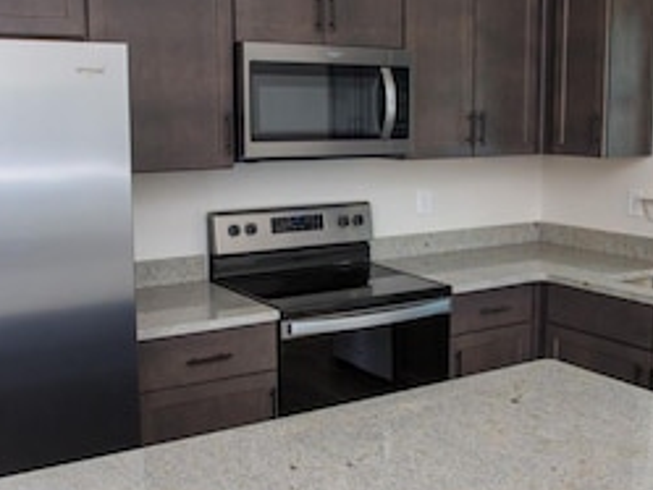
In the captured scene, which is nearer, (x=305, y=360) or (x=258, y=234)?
(x=305, y=360)

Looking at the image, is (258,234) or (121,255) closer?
(121,255)

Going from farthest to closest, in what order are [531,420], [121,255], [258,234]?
[258,234], [121,255], [531,420]

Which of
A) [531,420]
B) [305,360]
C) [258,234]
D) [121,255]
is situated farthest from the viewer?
[258,234]

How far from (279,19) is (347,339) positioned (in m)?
1.16

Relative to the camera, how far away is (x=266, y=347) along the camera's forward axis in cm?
278

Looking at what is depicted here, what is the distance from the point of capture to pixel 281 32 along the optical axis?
2999 mm

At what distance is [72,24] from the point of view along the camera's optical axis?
8.50ft

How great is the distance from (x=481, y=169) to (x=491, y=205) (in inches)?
7.6

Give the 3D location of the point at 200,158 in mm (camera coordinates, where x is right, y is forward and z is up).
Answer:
(-432, 2876, 296)

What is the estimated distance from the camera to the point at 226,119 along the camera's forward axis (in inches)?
115

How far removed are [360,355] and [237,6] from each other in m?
1.30

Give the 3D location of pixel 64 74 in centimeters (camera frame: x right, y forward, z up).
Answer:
(-72, 229, 47)

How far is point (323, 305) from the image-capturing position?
114 inches

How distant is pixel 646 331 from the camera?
10.1ft

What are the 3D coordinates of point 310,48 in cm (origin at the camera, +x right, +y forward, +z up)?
(-6, 299, 70)

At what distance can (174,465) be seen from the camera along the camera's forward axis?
1493 millimetres

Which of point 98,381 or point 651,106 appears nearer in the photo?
point 98,381

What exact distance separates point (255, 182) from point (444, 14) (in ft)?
3.31

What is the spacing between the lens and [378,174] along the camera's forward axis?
12.2 feet

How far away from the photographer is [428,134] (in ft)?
11.2

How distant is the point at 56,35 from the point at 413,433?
1.69 meters

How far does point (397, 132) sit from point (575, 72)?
0.88 metres
